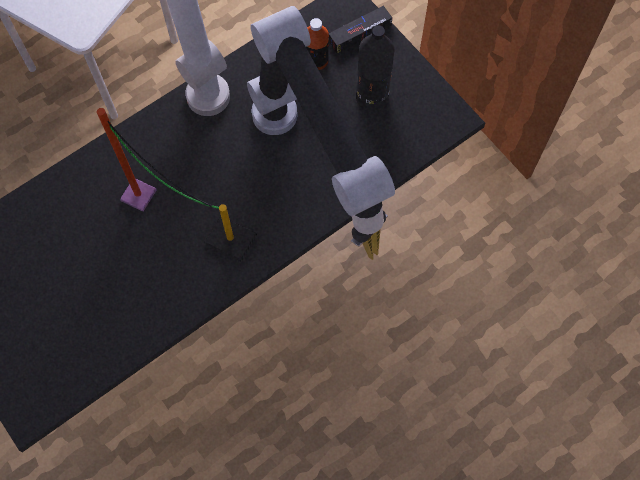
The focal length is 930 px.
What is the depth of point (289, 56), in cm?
196.6
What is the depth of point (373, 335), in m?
3.076
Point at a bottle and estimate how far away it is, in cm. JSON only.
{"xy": [318, 43], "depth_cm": 242.4}
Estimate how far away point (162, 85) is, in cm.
343.2
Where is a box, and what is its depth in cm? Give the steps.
Pixel: (359, 29)
Edge pixels: (331, 44), (389, 14)
Apparent span = √((389 - 331)² + (44 - 14)²) = 65 px
Real span ≈ 18.5 cm
Distance = focal length · real span / apparent span = 930 · 18.5 / 65 = 264.7 cm
